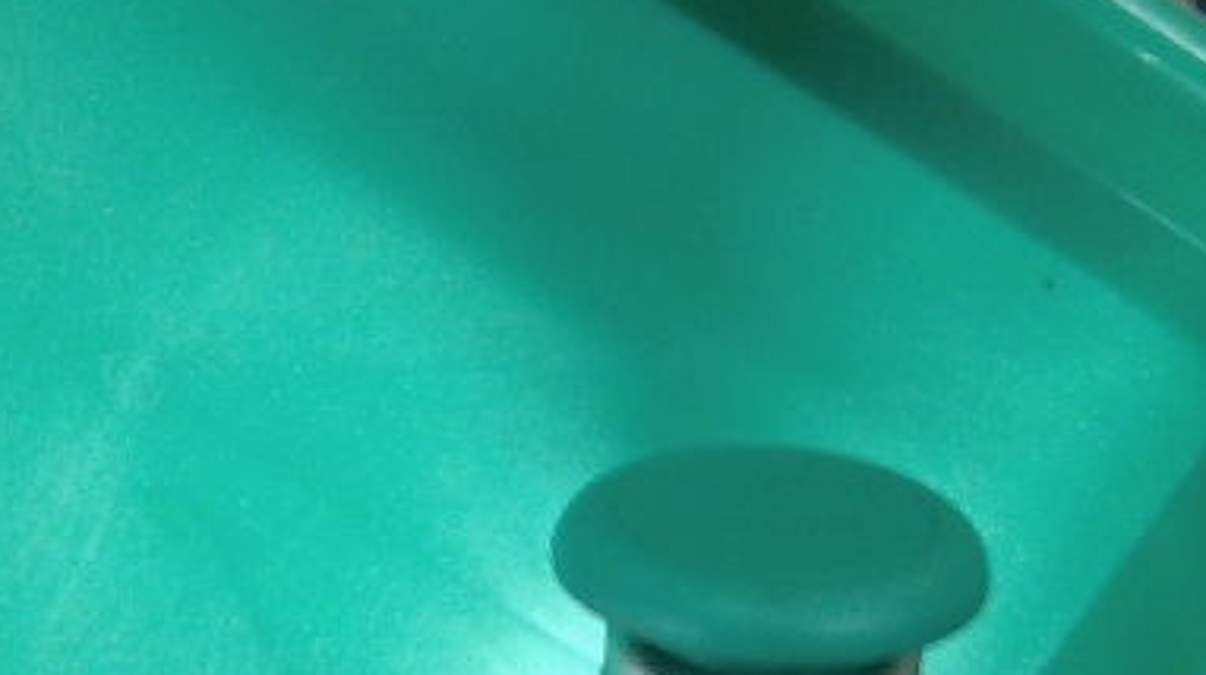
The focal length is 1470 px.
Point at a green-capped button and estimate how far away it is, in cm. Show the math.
Location: (768, 563)
Edge pixels: (554, 564), (983, 564)
Span in the image = 983 − 554 = 429 px
Real span ≈ 4.2 cm
Distance from the camera = focal length × real span ÷ span in the image = 1470 × 4.2 ÷ 429 = 14.4 cm
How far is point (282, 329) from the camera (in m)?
0.230
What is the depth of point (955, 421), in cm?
22.7
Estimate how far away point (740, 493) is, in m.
0.151
